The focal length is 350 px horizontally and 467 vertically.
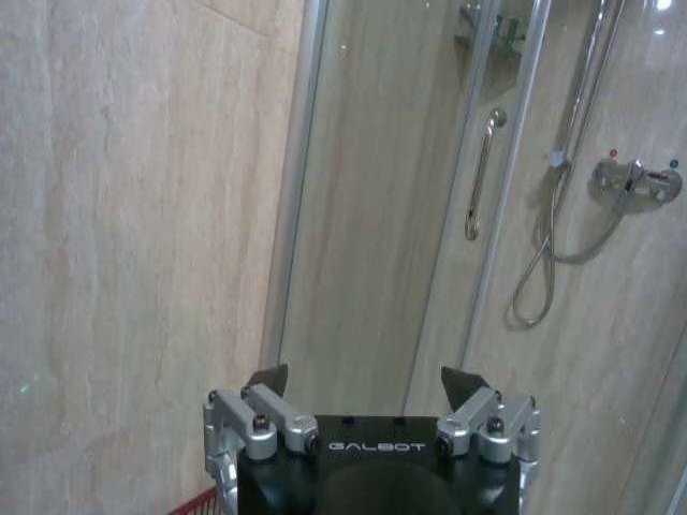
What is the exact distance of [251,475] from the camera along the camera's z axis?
12.4 centimetres

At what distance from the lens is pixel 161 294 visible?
659mm

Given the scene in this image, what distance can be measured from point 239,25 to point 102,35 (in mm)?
225

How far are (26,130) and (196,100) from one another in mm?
239

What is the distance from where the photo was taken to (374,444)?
0.133 metres

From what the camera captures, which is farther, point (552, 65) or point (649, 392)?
point (552, 65)

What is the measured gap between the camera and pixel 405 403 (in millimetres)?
644

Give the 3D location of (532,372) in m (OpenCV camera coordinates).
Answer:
(0.628, 0.295, 1.210)

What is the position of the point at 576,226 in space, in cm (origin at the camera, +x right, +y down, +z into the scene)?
(73.3, -7.8, 113.8)

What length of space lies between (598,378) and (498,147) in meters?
0.880

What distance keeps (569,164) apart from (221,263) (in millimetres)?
1098

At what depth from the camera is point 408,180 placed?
0.626 metres

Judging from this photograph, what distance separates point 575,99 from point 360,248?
91.0 cm

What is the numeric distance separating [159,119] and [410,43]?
442 mm

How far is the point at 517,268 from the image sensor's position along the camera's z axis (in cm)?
124.2

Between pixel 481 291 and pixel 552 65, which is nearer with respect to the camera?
pixel 481 291

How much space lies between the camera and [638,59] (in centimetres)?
104.7

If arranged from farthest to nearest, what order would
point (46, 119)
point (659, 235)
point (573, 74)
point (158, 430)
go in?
point (573, 74) > point (659, 235) > point (158, 430) > point (46, 119)

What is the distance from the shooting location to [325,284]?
2.529ft

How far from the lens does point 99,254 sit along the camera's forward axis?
568 millimetres

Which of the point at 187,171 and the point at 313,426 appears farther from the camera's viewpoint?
the point at 187,171

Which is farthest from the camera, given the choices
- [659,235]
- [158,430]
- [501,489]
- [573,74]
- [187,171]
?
[573,74]

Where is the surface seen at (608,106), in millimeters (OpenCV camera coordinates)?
(800, -355, 1093)
